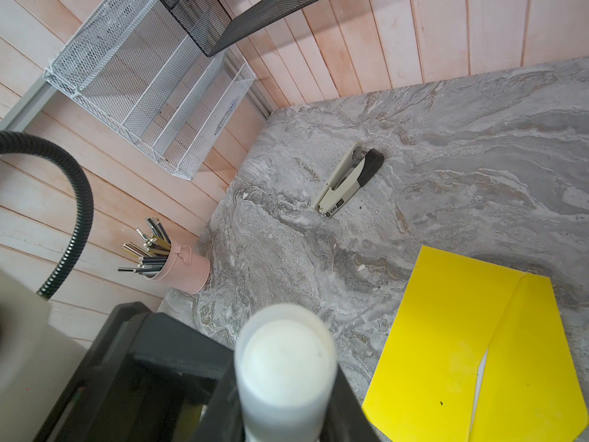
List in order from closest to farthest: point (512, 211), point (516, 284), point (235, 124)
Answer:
point (516, 284)
point (512, 211)
point (235, 124)

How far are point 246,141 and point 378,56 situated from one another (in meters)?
0.47

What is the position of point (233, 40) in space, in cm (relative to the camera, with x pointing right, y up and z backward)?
(-11.9, 32.7, -46.5)

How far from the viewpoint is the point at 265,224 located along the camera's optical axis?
566mm

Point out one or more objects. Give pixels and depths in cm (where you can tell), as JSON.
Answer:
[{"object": "envelope", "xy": [441, 343], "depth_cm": 29.9}, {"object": "capped glue stick", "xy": [285, 364]}]

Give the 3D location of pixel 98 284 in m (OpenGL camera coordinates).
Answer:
(-0.500, -0.152, -0.603)

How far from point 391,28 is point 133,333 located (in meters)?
0.58

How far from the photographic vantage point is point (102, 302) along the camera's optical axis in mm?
615

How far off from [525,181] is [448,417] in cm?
28.0

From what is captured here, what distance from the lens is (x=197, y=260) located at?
576mm

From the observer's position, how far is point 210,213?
2.561ft

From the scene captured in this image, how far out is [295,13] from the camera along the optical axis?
1.733ft

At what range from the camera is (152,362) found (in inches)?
3.95

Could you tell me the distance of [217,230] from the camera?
66.5 centimetres

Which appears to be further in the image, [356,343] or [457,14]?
[457,14]

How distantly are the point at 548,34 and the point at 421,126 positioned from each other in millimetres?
185

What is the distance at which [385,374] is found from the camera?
1.031 feet

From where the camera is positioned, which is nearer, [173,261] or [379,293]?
[379,293]
